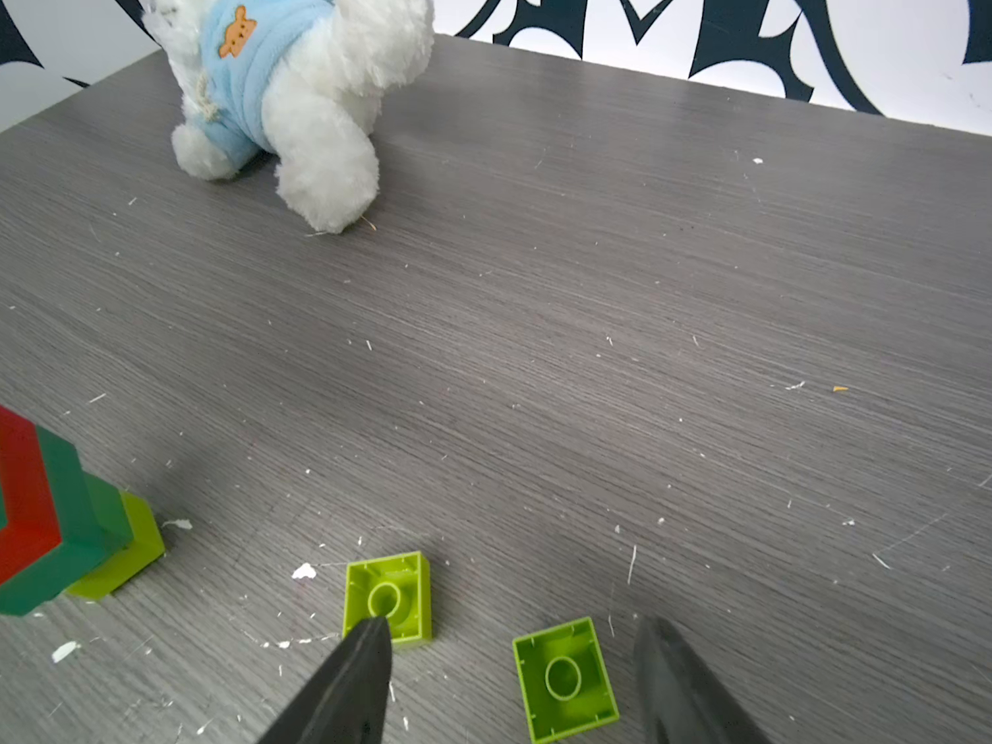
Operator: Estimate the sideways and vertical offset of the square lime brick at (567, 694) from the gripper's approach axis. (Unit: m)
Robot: Shift 0.016 metres right and 0.077 metres down.
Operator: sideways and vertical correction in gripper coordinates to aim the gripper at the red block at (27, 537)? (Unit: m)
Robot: You'd move 0.172 metres left and 0.024 metres down.
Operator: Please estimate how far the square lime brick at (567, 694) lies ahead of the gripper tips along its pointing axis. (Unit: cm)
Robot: I'd say 3.5 centimetres.
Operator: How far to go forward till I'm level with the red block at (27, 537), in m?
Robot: Still 0.051 metres.
